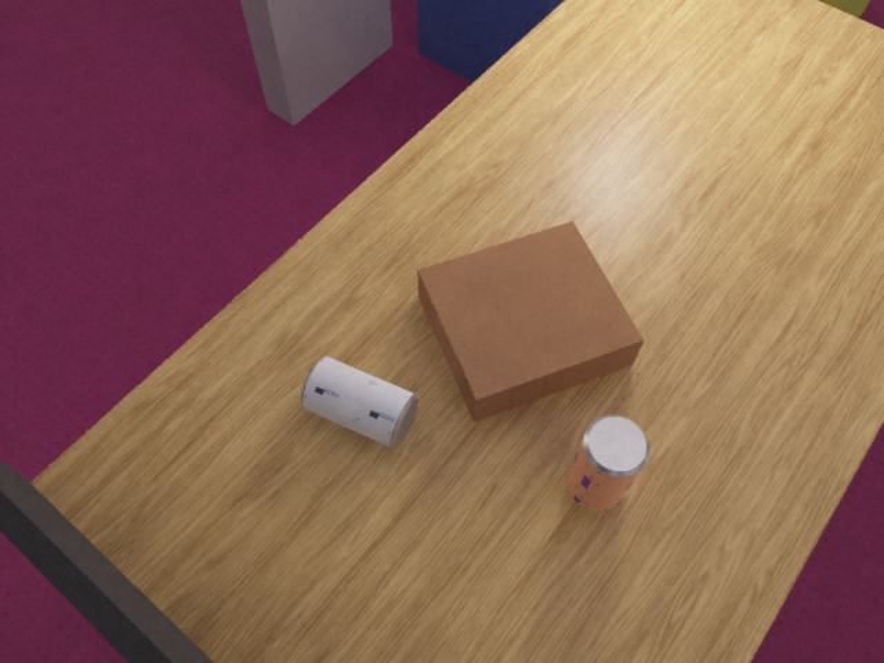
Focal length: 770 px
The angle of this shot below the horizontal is 60 deg.
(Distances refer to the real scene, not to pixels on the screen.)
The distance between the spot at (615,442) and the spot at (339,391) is 0.31 meters.
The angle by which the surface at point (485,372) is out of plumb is 90 deg.
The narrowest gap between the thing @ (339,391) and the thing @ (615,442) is 0.19 meters.
